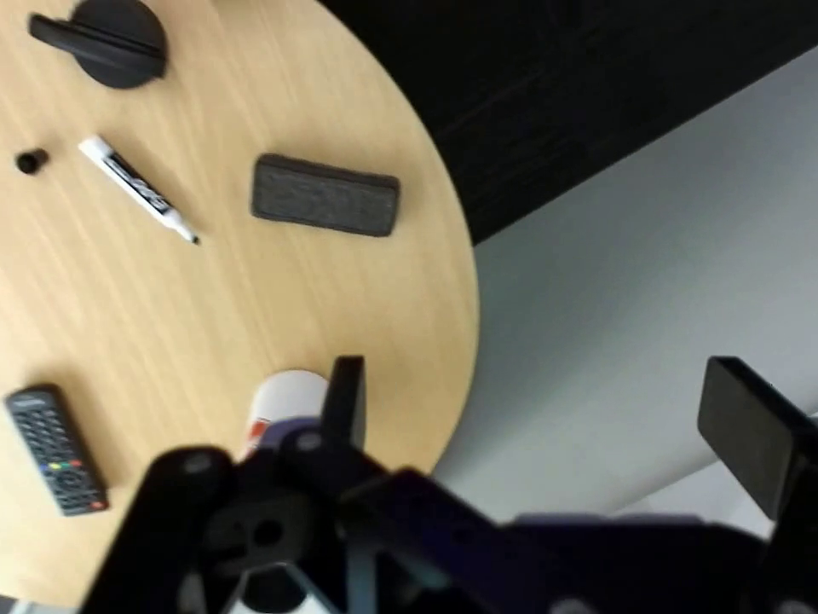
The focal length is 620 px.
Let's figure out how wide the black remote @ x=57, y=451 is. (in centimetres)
About 5.1 centimetres across.

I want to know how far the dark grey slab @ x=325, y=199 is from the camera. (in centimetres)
I'd estimate 53.8 centimetres.

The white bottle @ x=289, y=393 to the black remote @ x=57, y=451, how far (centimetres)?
25.2 centimetres or so.

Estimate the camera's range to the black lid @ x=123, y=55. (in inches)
About 17.6 inches from the camera.

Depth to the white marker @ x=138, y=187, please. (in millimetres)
The white marker @ x=138, y=187 sits about 531 millimetres away.

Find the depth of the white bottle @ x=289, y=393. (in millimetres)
Maybe 609 millimetres.

